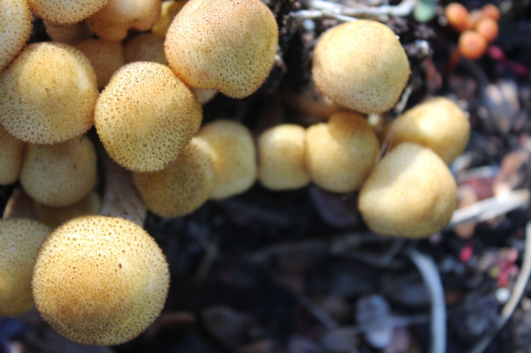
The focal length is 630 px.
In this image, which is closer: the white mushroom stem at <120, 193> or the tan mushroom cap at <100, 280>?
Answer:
the tan mushroom cap
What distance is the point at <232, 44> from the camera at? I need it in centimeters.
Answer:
12.6 centimeters
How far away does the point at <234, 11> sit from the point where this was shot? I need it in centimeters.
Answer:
12.6 centimeters
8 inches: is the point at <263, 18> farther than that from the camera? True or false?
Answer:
false
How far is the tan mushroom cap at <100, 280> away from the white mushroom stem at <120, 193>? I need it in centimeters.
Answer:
2.9 centimeters
